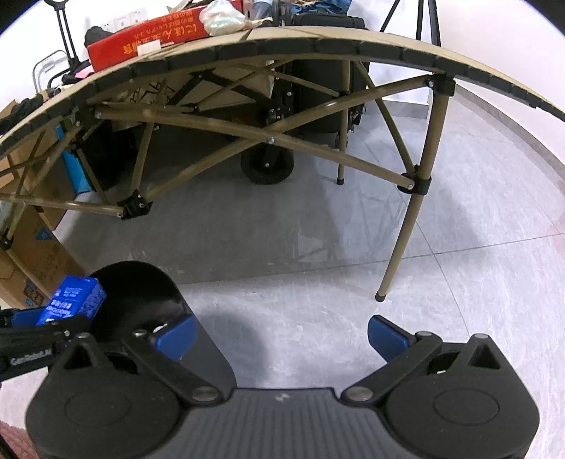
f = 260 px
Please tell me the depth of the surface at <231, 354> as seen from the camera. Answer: Roughly 50.0 cm.
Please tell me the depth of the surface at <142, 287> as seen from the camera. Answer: Roughly 34.3 cm.
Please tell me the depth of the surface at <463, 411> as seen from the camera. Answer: Roughly 4.1 cm.
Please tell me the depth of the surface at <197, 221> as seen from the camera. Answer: Roughly 75.1 cm.
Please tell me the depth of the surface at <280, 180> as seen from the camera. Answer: Roughly 81.2 cm.
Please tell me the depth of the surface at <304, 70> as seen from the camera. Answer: Roughly 68.0 cm.
